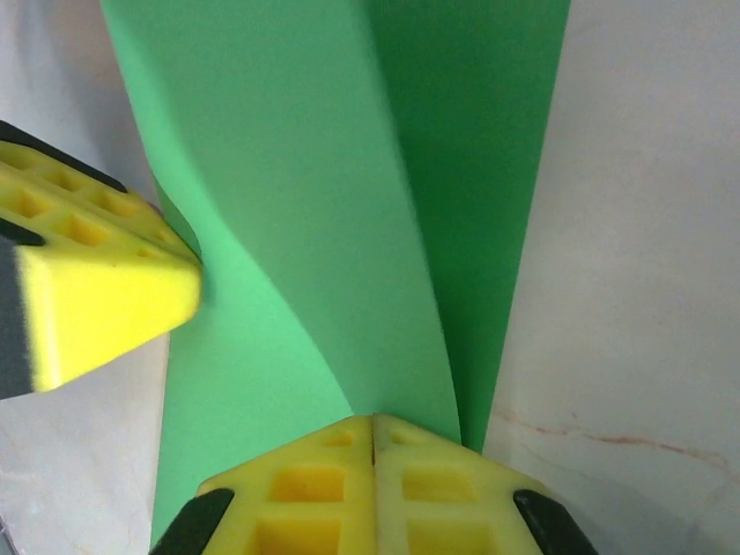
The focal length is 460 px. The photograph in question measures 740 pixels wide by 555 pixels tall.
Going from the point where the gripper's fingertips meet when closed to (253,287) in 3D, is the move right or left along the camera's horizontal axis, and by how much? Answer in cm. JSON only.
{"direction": "left", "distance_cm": 2.9}

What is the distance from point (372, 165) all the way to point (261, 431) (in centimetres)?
7.2

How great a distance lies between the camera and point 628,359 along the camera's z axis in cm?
6.7

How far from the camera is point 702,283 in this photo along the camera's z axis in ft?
0.20

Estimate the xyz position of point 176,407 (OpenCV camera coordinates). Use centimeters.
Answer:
(-5.9, 4.0, 14.0)

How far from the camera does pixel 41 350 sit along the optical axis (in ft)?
0.31

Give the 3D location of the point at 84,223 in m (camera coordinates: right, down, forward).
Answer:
(-0.066, -0.013, 0.106)

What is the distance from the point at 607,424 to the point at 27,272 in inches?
4.26

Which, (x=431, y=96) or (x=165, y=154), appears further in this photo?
(x=165, y=154)

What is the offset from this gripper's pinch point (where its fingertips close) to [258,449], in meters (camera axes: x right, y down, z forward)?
(-0.029, 0.011, 0.023)

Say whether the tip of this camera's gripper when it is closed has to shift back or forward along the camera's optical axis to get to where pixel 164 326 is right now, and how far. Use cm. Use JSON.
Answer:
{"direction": "forward", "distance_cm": 2.1}

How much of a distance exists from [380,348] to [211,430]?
0.07 m

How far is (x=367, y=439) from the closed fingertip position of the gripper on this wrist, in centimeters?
1.6

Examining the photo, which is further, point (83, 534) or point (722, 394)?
point (83, 534)

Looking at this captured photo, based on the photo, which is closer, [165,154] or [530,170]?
[530,170]

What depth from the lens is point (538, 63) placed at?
0.231ft

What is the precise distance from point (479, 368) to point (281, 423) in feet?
0.18

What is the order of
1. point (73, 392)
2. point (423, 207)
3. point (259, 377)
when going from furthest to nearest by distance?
point (73, 392) > point (259, 377) > point (423, 207)

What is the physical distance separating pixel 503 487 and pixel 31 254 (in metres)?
0.09

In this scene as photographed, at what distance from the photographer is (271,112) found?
0.340 ft

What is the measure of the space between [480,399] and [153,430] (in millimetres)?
120

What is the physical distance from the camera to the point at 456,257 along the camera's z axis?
0.264ft

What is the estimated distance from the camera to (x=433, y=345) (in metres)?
0.08

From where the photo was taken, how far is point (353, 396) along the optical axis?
0.10m

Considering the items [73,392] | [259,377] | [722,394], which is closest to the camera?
[722,394]

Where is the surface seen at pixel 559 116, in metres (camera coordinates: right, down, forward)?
(0.030, -0.025, 0.071)

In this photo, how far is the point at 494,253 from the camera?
77 mm
